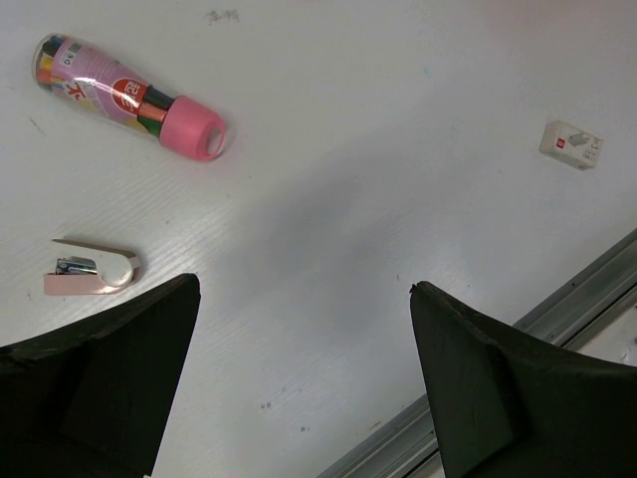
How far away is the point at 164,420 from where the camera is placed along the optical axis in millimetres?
121

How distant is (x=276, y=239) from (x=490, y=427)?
0.27 metres

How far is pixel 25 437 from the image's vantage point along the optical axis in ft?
0.21

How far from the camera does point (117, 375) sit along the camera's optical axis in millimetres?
92

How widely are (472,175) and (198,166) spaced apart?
0.25 metres

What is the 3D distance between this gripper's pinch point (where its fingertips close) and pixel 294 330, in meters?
0.21

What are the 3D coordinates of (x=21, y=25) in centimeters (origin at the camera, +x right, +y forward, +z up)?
(-23.0, 30.1, 16.9)

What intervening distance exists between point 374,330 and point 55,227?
0.924 ft

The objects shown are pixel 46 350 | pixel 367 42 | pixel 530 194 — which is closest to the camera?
pixel 46 350

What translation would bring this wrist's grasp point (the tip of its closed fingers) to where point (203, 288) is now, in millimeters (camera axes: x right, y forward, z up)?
(-91, 181, -22)

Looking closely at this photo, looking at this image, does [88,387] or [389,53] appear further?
[389,53]

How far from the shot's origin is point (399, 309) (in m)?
0.36

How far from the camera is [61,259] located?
290 millimetres

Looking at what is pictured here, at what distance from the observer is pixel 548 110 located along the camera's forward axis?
1.278 feet

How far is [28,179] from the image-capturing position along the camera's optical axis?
0.30 m

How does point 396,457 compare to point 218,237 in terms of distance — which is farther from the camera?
point 396,457

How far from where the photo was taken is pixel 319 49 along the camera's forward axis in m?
0.34

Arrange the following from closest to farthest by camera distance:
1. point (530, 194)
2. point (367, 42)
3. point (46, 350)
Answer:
point (46, 350)
point (367, 42)
point (530, 194)

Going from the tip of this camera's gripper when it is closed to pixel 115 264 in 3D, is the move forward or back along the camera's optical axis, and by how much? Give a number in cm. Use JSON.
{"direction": "forward", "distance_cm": 14.4}

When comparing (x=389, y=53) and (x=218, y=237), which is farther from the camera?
(x=389, y=53)

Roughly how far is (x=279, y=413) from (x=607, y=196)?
1.301ft

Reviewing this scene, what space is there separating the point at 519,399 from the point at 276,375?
0.30 metres

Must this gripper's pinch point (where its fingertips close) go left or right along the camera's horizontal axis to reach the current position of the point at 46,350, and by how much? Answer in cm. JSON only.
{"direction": "left", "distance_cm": 4.8}

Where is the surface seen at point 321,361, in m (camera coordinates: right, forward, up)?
(0.003, 0.351, -0.107)

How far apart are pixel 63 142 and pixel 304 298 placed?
0.23 m

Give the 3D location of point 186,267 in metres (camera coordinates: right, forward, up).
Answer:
(-0.111, 0.328, -0.021)

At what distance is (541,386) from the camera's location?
0.201 feet
